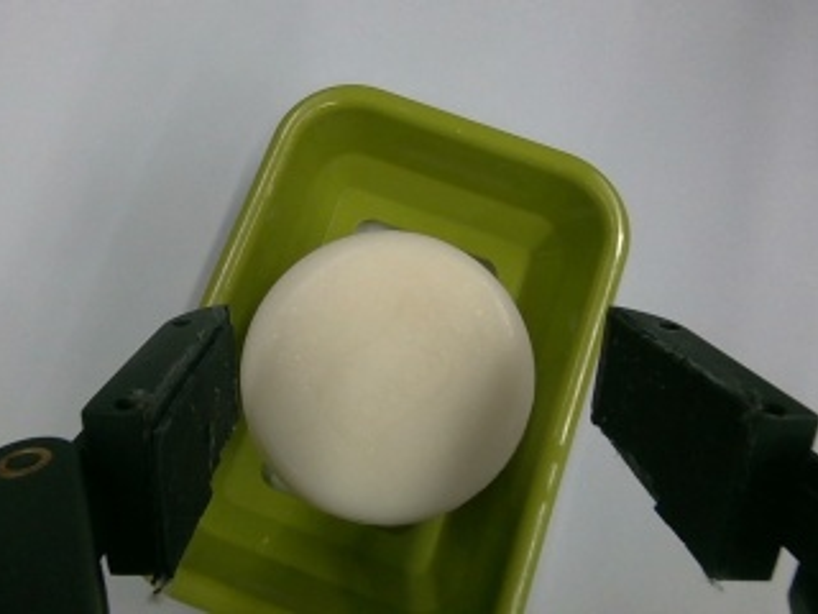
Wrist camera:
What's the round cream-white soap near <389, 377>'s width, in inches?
2.5 inches.
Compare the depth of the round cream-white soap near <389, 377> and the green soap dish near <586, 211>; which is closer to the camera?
The round cream-white soap.
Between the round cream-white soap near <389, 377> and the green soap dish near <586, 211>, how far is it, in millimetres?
69 millimetres.
